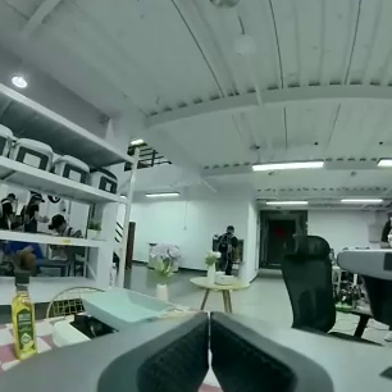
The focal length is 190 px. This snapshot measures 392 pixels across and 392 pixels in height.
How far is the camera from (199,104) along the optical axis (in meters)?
2.528

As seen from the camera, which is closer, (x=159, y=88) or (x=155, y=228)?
(x=159, y=88)

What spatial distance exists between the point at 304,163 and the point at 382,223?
400.3 cm

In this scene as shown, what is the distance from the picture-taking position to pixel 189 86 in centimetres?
228.1

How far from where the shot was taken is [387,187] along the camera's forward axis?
4.023m

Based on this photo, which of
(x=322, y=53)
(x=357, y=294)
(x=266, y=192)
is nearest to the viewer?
(x=322, y=53)

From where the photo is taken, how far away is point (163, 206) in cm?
579.7

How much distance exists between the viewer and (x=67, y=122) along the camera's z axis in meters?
1.300

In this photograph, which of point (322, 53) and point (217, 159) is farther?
point (217, 159)

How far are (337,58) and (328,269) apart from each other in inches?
82.09

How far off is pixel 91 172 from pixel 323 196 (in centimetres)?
533.8

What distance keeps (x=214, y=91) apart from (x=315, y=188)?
4.124 m

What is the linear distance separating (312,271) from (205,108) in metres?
2.242

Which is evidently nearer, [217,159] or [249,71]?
[249,71]

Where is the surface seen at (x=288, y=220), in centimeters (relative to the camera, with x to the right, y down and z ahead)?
(263.1, 67.4, 508.5)

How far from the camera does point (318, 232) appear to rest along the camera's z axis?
190.31 inches

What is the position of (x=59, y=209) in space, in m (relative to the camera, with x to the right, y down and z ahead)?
(-3.152, 0.243, 4.002)

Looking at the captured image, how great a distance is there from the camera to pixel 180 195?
5680mm

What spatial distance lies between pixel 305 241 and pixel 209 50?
197.9 cm

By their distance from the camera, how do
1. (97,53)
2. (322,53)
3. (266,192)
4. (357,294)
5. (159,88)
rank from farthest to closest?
(266,192)
(357,294)
(159,88)
(97,53)
(322,53)

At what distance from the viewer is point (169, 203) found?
575.1 centimetres

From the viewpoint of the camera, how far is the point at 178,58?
1.882 meters

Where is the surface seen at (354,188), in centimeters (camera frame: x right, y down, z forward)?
(443.3, -31.0, 449.8)
